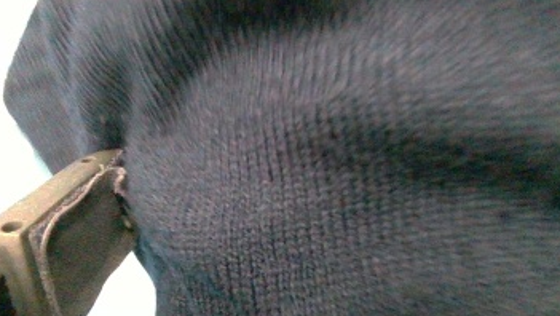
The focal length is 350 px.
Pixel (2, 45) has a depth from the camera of 154 millimetres.
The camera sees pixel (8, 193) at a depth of 133 millimetres.
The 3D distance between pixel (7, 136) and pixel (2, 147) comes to 5 millimetres.
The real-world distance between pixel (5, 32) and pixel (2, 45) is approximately 6 millimetres.
